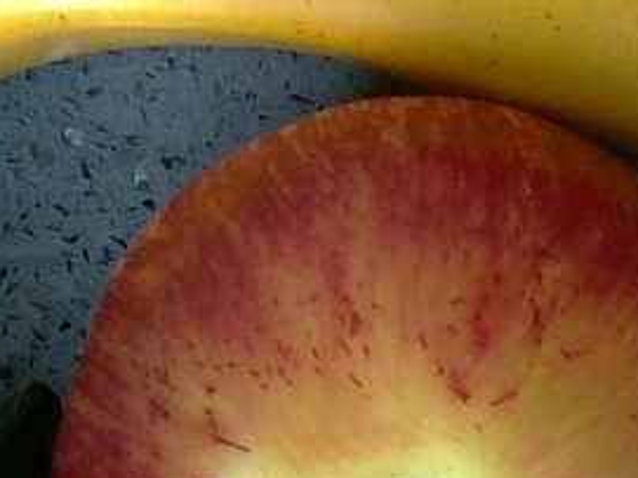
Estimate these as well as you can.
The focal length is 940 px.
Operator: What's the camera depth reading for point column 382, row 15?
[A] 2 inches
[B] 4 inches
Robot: [B] 4 inches
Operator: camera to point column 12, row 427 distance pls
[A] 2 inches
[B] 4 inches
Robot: [B] 4 inches
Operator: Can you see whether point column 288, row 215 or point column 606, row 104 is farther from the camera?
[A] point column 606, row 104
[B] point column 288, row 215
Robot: [A] point column 606, row 104
